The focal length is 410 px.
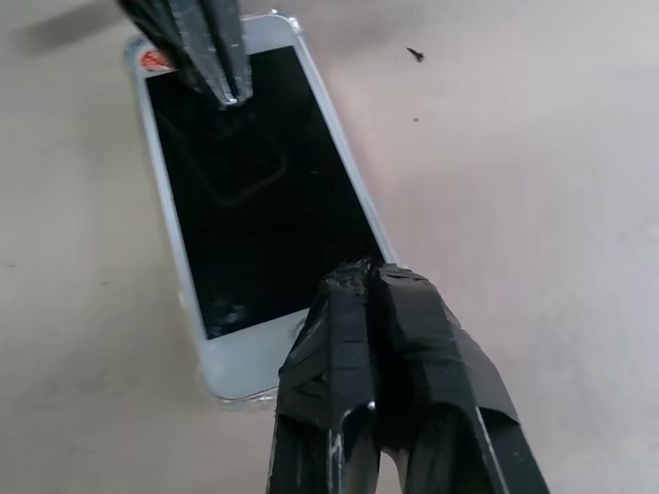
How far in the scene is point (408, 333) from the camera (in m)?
0.064

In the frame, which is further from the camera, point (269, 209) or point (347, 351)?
point (269, 209)

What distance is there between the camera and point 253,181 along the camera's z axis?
126 millimetres

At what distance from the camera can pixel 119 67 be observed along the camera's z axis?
14.3 centimetres

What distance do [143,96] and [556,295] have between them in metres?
0.149

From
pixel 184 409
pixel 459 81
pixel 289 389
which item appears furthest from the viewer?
pixel 459 81

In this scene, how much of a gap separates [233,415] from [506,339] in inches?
3.17

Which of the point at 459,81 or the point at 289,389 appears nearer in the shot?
the point at 289,389

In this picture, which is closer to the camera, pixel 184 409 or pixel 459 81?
pixel 184 409

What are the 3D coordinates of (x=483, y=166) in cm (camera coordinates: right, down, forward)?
(5.6, -2.8, 14.1)

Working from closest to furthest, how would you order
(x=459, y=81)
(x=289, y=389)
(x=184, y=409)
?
(x=289, y=389) → (x=184, y=409) → (x=459, y=81)

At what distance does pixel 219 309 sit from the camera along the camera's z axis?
113mm

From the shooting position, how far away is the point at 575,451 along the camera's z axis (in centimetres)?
10.7

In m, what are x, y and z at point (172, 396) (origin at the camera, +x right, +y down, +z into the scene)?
(-0.041, 0.041, 0.108)

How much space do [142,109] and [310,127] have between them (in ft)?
0.184

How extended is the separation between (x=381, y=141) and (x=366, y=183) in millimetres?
19

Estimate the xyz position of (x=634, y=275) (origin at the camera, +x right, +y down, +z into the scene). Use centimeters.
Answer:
(10.0, 0.9, 12.9)

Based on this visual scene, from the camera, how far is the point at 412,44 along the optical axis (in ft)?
0.520

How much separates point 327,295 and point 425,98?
0.348ft

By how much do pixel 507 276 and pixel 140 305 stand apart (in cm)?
11.1

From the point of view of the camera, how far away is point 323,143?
135 millimetres

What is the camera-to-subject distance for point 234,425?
106mm

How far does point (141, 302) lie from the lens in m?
0.118
